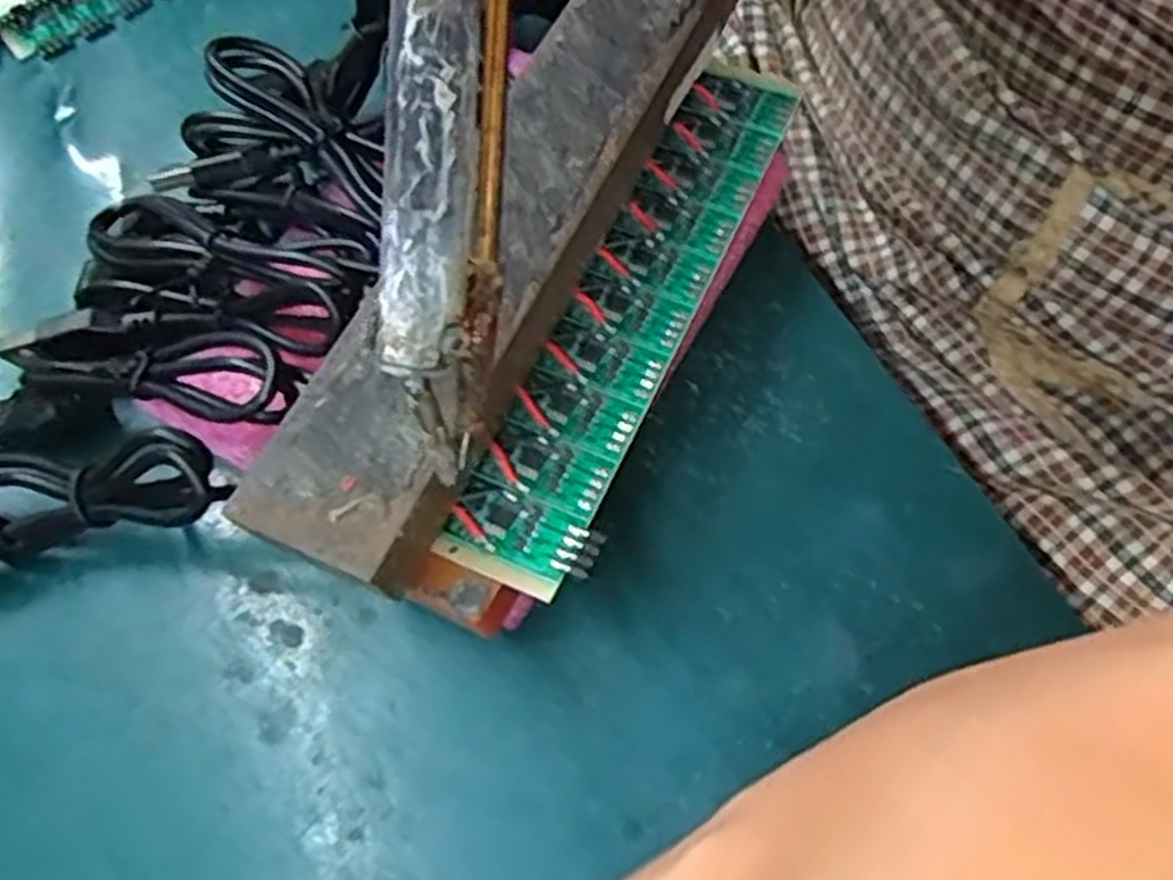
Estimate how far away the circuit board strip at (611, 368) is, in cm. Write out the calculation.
Edge pixels: (753, 74), (499, 582)
Physical span ≈ 12.9 cm
Span in pixels = sqrt((753 - 499)^2 + (582 - 74)^2) = 568 px
Focal length ≈ 940 px
Depth = focal length * physical span / span in pixels = 940 * 12.9 / 568 = 21.3 cm
